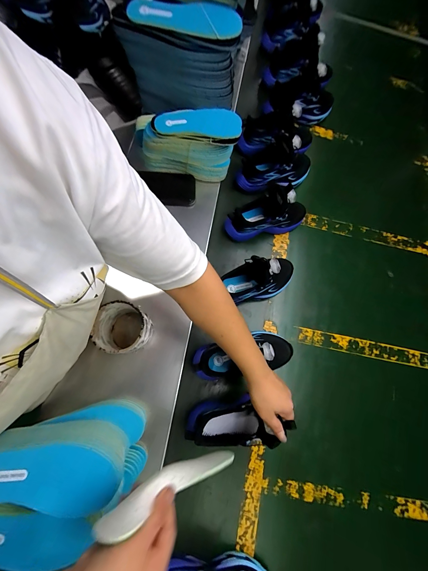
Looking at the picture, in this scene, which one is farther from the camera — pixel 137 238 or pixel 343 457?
pixel 343 457

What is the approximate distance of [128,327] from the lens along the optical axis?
1.631 ft

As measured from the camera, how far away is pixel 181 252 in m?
0.27

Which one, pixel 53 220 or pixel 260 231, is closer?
pixel 53 220

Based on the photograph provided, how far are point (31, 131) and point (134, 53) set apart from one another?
1.773ft

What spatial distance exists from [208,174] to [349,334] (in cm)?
49.7

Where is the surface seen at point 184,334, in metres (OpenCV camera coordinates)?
(-0.079, 0.129, 0.652)

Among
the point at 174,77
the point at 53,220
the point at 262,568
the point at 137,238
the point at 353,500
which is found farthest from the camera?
the point at 174,77

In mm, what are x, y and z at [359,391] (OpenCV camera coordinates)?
(327, 238, 556)

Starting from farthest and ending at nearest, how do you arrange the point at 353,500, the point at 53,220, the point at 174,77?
the point at 174,77, the point at 353,500, the point at 53,220

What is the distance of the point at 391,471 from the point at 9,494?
2.169 ft

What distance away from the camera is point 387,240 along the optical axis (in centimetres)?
65.5

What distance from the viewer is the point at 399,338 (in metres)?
0.59

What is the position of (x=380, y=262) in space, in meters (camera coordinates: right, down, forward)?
(0.427, -0.060, 0.635)

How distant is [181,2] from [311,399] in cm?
81.6

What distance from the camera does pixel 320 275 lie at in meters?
0.59

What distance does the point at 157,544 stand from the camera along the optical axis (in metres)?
0.24

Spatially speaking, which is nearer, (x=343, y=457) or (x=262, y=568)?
(x=262, y=568)

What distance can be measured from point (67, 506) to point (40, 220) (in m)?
0.33

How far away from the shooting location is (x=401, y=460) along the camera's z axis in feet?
1.73

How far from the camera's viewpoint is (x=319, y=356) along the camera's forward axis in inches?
21.86

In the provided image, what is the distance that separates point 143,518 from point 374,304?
61.4cm

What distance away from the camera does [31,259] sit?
0.18 m
